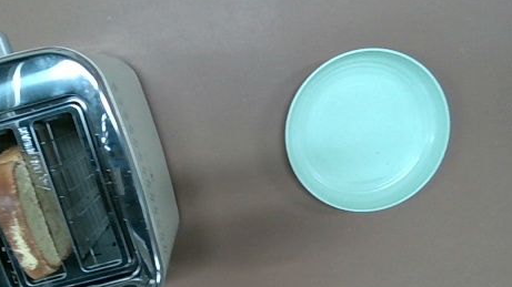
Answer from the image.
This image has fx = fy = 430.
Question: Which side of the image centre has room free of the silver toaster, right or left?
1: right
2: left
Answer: 1

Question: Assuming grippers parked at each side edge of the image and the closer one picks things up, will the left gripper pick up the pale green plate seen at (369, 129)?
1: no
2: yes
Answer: 1

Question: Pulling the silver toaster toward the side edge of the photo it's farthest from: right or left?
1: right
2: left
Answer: 1

